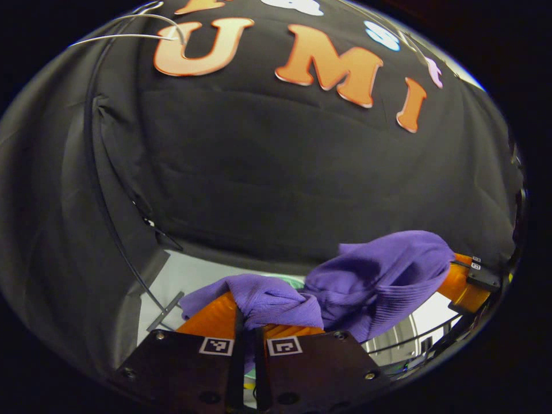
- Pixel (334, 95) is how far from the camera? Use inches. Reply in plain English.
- The z-distance from the camera to pixel (334, 95) is 18.5 in.
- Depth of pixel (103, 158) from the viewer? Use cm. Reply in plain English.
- In camera coordinates, pixel (103, 158) has a depth of 43.8 cm.
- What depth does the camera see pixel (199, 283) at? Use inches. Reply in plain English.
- The range from the camera to pixel (199, 283) is 33.3 in.
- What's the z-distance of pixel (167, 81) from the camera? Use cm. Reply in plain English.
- The estimated depth of pixel (167, 81) from the camera is 38.8 cm.
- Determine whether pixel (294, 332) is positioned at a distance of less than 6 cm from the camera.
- no
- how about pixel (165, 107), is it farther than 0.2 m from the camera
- yes
